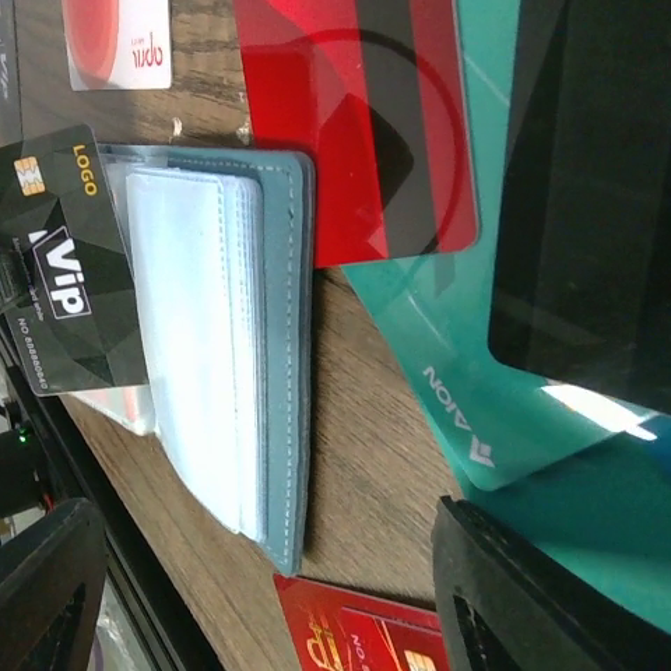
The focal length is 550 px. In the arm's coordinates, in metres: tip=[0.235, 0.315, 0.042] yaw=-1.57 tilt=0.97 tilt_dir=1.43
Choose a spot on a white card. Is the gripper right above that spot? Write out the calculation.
White card: at (118, 38)
Where the gripper would land: (387, 479)
Gap right in the picture ≈ -0.114 m
Gap up in the picture ≈ 0.097 m
Picture right, in the arm's axes = (cos(yaw), sin(yaw)) = (cos(-1.57), sin(-1.57)) = (0.001, -1.000)
Picture up, in the arm's axes = (-sin(yaw), cos(yaw)) = (1.000, 0.001)
Move = gap right × picture right + gap up × picture up = -0.114 × (0.001, -1.000) + 0.097 × (1.000, 0.001) = (0.097, 0.114) m
Goal = tip + move = (0.235, 0.315) + (0.097, 0.114) = (0.332, 0.429) m
Length of the move = √(0.097² + 0.114²) = 0.150 m
Lined up (within 0.02 m)? 0.150 ≥ 0.02, so no
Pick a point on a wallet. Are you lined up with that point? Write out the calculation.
Wallet: at (214, 220)
Where the gripper would land: (387, 479)
Gap right in the picture ≈ -0.044 m
Gap up in the picture ≈ 0.048 m
Picture right, in the arm's axes = (cos(yaw), sin(yaw)) = (cos(-1.57), sin(-1.57)) = (0.001, -1.000)
Picture up, in the arm's axes = (-sin(yaw), cos(yaw)) = (1.000, 0.001)
Move = gap right × picture right + gap up × picture up = -0.044 × (0.001, -1.000) + 0.048 × (1.000, 0.001) = (0.048, 0.044) m
Goal = tip + move = (0.235, 0.315) + (0.048, 0.044) = (0.283, 0.359) m
Length of the move = √(0.048² + 0.044²) = 0.065 m
Lined up (within 0.02 m)? 0.065 ≥ 0.02, so no
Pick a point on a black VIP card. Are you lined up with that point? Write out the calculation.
Black VIP card: at (37, 196)
Where the gripper would land: (387, 479)
Gap right in the picture ≈ -0.124 m
Gap up in the picture ≈ 0.050 m
Picture right, in the arm's axes = (cos(yaw), sin(yaw)) = (cos(-1.57), sin(-1.57)) = (0.001, -1.000)
Picture up, in the arm's axes = (-sin(yaw), cos(yaw)) = (1.000, 0.001)
Move = gap right × picture right + gap up × picture up = -0.124 × (0.001, -1.000) + 0.050 × (1.000, 0.001) = (0.050, 0.124) m
Goal = tip + move = (0.235, 0.315) + (0.050, 0.124) = (0.285, 0.439) m
Length of the move = √(0.050² + 0.124²) = 0.134 m
Lined up (within 0.02 m)? 0.134 ≥ 0.02, so no
